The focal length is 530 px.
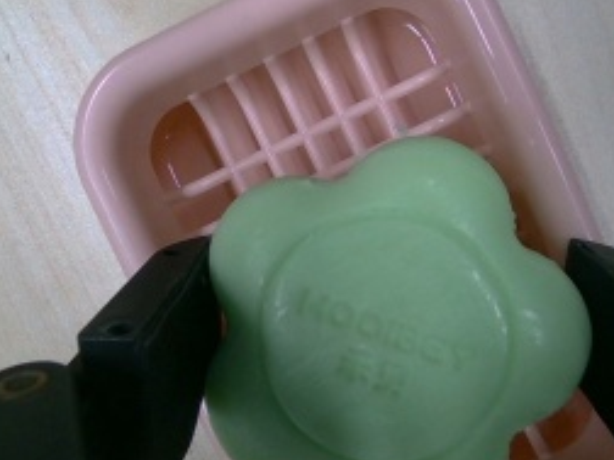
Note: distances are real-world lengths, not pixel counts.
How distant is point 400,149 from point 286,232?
19 millimetres

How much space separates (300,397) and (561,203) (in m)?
0.062

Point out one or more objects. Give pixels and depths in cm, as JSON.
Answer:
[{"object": "green flower-shaped soap", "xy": [395, 337], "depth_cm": 6.6}, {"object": "pink soap dish", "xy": [191, 98], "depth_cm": 10.6}]

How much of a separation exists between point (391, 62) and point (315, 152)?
2.6 centimetres

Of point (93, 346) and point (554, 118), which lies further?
point (554, 118)

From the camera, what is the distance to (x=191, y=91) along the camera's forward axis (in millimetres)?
103

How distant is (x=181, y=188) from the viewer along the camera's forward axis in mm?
116

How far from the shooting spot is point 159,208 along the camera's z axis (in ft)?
0.354

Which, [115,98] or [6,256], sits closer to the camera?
[115,98]

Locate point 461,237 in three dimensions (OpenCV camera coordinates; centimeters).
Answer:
(2.0, 0.1, 6.6)

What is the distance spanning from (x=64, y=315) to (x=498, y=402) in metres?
0.117

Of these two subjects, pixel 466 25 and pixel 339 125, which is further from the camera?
pixel 339 125

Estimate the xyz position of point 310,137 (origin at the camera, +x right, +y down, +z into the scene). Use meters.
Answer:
(0.001, -0.020, 0.115)

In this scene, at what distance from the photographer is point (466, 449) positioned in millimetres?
65

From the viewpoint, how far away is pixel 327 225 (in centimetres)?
6.9

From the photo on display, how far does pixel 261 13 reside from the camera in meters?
0.096

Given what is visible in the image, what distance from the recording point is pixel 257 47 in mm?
101

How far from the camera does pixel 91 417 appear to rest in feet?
0.212
